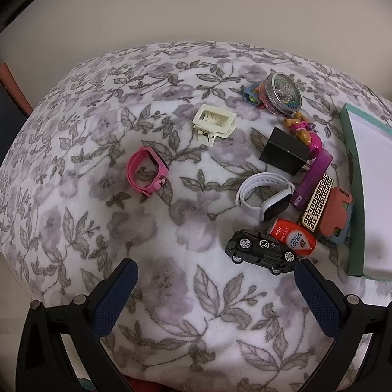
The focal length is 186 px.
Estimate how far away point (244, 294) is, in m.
0.17
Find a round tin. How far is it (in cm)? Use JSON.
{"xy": [283, 93], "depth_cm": 22.0}
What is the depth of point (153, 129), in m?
0.25
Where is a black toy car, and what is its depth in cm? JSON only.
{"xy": [261, 255], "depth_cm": 16.1}
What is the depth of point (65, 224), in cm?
20.1
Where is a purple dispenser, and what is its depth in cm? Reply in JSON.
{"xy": [314, 174], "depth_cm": 18.9}
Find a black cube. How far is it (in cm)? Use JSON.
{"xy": [285, 150], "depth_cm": 18.6}
